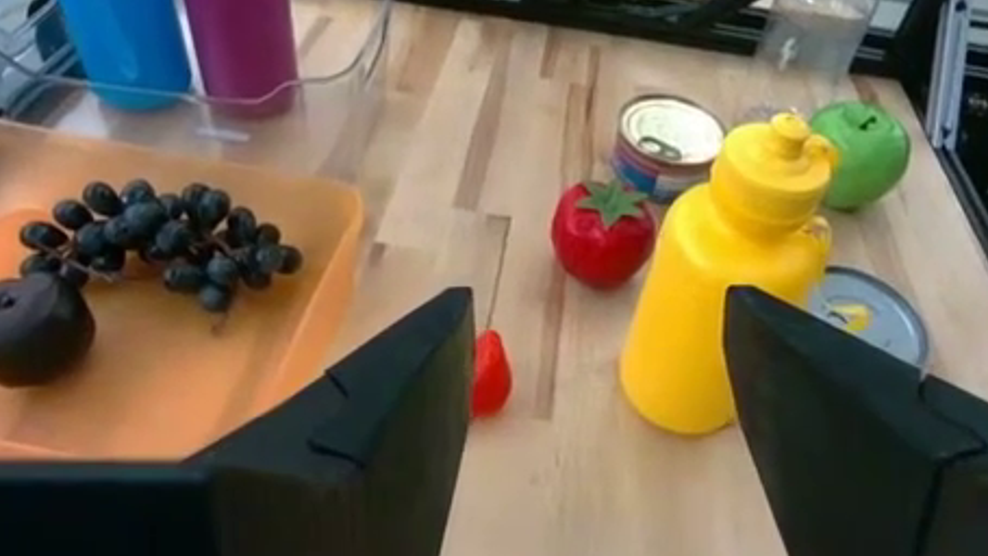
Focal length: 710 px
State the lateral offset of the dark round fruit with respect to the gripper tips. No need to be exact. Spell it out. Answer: left by twenty-seven centimetres
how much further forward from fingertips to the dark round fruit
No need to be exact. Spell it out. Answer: twenty centimetres
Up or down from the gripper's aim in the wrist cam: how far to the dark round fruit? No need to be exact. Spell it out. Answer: down by twelve centimetres
